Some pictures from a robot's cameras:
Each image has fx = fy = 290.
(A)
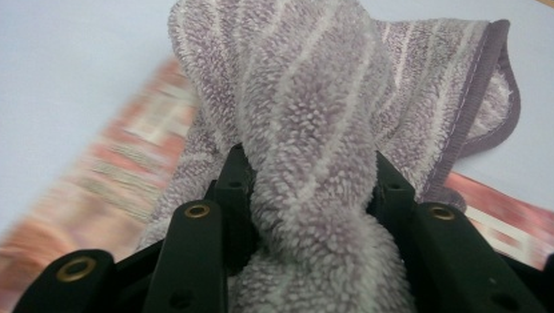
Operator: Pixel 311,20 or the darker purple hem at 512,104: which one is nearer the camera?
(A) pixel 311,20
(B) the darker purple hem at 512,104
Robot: A
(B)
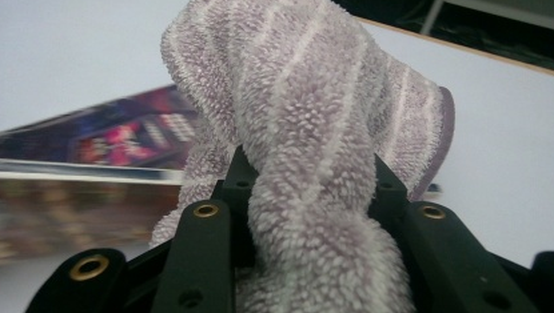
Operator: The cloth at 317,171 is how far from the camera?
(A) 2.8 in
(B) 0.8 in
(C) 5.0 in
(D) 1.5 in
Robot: A
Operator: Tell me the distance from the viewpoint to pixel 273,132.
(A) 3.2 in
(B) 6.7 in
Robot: A
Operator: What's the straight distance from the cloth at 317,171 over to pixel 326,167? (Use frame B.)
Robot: 0.1 in
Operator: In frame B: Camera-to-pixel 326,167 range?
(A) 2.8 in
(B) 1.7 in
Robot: A
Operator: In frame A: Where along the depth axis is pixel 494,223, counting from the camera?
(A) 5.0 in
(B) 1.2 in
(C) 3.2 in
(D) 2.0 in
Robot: A
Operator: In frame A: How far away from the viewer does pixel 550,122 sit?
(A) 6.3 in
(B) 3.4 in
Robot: A
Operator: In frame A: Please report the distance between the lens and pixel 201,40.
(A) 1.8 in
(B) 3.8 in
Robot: B
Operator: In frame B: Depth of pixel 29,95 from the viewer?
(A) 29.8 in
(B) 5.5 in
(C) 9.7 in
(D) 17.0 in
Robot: C
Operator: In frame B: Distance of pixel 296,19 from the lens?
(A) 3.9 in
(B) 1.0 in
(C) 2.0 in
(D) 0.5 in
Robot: A
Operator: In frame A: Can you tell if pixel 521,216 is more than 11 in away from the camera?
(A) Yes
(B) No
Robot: B
